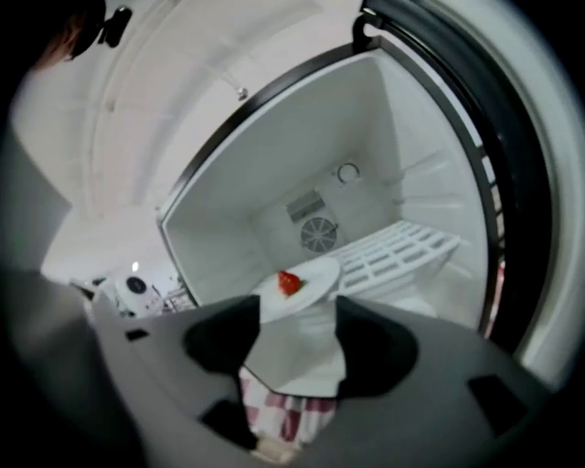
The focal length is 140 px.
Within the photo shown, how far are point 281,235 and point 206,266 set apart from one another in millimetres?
186

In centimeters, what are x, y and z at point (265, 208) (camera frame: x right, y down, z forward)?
(-7.7, -5.7, 34.8)

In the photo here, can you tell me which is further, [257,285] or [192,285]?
[257,285]

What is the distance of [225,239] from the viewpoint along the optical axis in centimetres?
29.1

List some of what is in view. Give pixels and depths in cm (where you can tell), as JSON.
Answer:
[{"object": "plate", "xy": [312, 271]}, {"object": "round fan grille", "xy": [319, 237], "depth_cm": 30.8}]

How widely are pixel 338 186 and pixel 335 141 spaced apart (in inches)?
4.20

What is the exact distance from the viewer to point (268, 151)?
15.6 cm

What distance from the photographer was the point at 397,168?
0.540ft

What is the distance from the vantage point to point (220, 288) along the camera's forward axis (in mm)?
231

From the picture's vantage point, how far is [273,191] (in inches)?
11.57

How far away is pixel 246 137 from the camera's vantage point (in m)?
0.12

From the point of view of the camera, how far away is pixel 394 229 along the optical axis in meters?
0.22

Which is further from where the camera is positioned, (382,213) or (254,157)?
(382,213)

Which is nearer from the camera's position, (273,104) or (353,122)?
(273,104)

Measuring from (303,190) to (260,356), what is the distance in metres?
0.37

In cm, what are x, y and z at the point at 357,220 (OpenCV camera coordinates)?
(13.6, -2.2, 28.5)

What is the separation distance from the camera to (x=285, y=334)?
30.7 cm

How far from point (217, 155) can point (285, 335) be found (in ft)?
1.30
